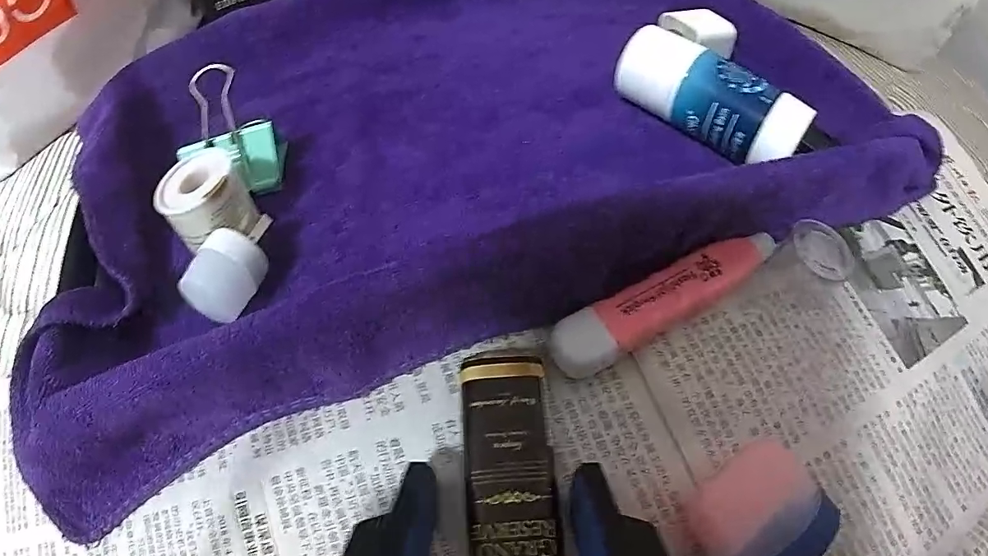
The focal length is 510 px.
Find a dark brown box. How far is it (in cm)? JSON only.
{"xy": [510, 518], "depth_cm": 11.2}
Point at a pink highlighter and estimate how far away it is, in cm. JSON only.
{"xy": [650, 304], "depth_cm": 13.7}
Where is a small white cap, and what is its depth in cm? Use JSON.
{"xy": [223, 275], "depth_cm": 13.1}
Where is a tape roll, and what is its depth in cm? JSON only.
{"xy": [198, 197], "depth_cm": 13.1}
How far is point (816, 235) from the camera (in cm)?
14.7
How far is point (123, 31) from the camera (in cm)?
19.9
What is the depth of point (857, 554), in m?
0.111
